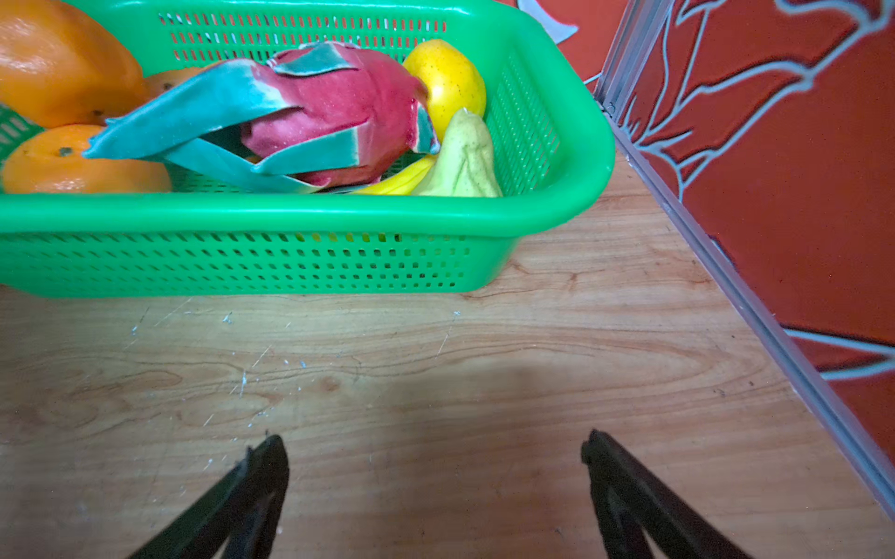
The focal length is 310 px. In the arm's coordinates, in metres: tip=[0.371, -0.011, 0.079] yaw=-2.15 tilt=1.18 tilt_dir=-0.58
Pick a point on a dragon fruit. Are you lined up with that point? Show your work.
Dragon fruit: pixel (333, 106)
Spot straight below the gripper: (433, 486)
Gap right in the image ~ -0.056 m
Gap up in the image ~ 0.158 m
Image right, in the arm's axes = (cos(yaw), sin(yaw)) = (cos(-2.15), sin(-2.15)) = (-0.547, -0.837)
Image up, in the arm's axes = (-sin(yaw), cos(yaw)) = (0.837, -0.547)
Move = gap right * image right + gap up * image up = -0.056 * (-0.547, -0.837) + 0.158 * (0.837, -0.547) = (0.163, -0.040) m
Goal = tip + move = (0.371, -0.011) + (0.163, -0.040) = (0.534, -0.051) m
Length of the move = sqrt(0.163**2 + (-0.040)**2) = 0.168 m
Lined up (within 0.02 m)? 0.168 >= 0.02, so no
